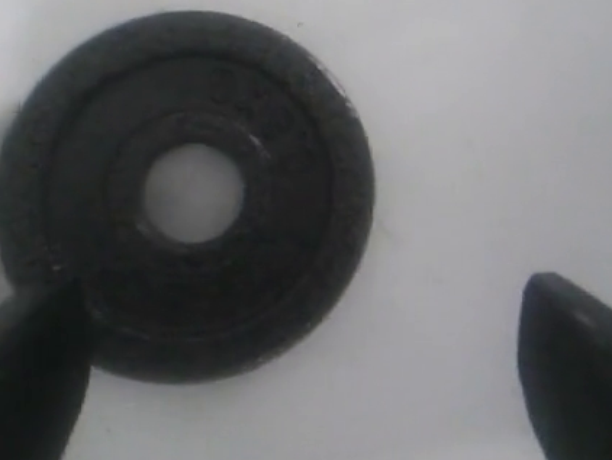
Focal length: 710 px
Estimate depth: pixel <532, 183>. approximately 0.205 m
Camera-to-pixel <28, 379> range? approximately 0.095 m
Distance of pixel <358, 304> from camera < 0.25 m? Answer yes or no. yes
